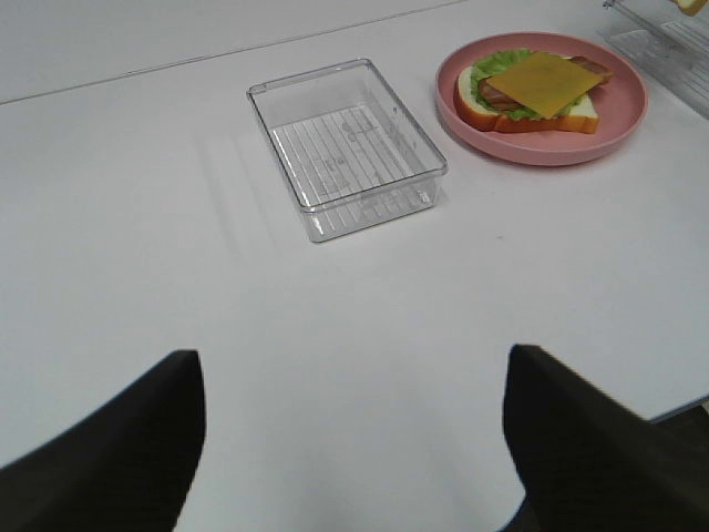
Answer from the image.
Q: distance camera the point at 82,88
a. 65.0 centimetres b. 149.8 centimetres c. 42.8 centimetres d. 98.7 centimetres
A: a
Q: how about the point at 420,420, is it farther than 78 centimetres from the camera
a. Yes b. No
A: b
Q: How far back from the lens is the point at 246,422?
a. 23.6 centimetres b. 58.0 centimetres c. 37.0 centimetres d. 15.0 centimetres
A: c
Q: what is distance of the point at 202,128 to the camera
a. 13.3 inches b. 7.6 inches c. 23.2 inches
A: c
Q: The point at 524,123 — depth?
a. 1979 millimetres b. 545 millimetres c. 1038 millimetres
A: b
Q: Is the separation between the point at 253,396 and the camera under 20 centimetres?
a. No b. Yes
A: a
